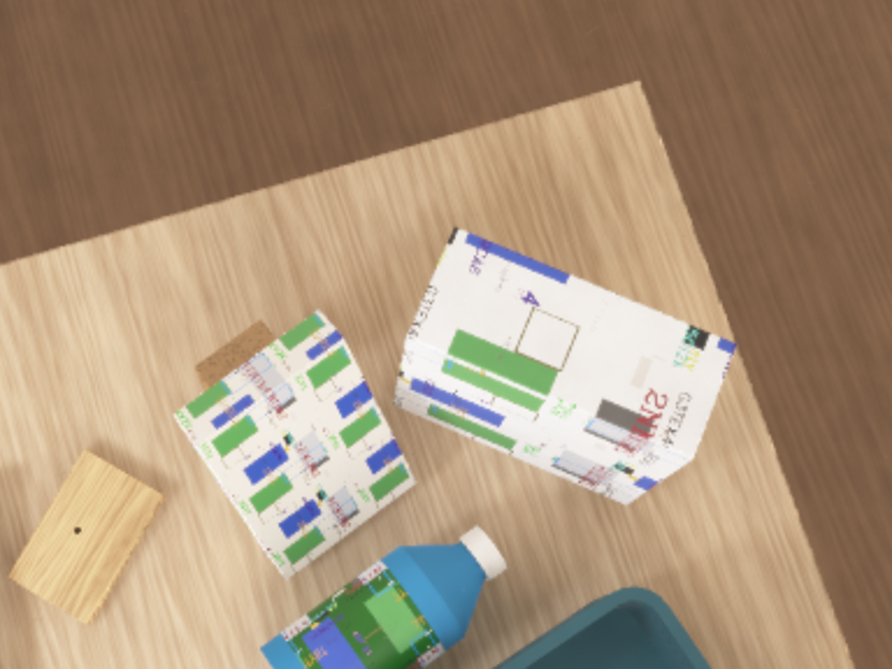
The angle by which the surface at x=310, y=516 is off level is 61 degrees.
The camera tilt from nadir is 13 degrees.
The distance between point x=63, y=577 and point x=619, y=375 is 14.6 in.
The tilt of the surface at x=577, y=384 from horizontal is 0 degrees.
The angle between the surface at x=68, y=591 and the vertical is 90 degrees.
